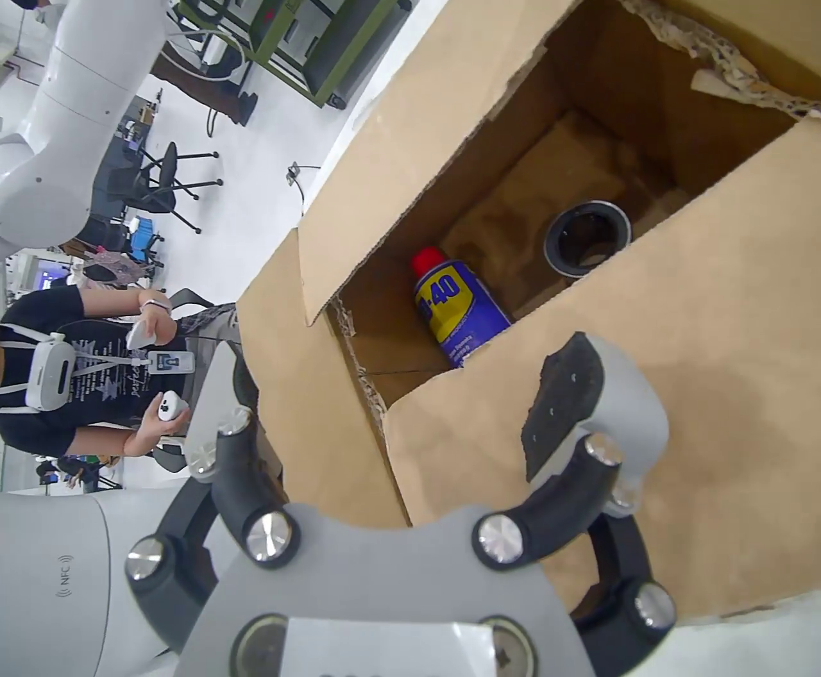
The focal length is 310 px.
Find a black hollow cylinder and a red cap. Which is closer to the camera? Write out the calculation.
Black hollow cylinder: pixel (587, 236), depth ~ 22.6 cm
Red cap: pixel (428, 261), depth ~ 30.0 cm
Compare the depths: 22.6 < 30.0
Answer: black hollow cylinder
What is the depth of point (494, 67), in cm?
14.2
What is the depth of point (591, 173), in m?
0.253
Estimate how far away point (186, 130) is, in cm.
320.3
